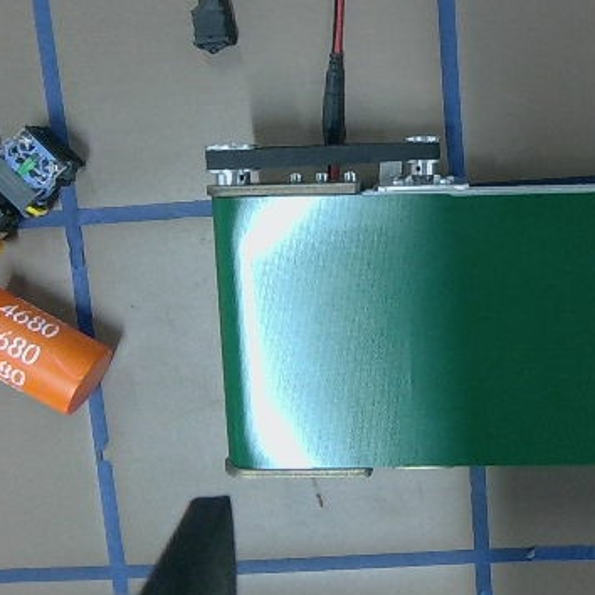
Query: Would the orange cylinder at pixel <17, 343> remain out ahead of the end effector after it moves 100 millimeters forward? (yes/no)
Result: Yes
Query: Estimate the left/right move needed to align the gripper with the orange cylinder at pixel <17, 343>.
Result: The left/right displacement of the orange cylinder at pixel <17, 343> relative to the tool tip is 242 millimeters to the left.
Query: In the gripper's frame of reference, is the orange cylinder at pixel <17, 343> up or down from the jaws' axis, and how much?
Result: The TCP, moving up or down in the gripper's own frame to center on the orange cylinder at pixel <17, 343>, needs to go 43 millimeters down.
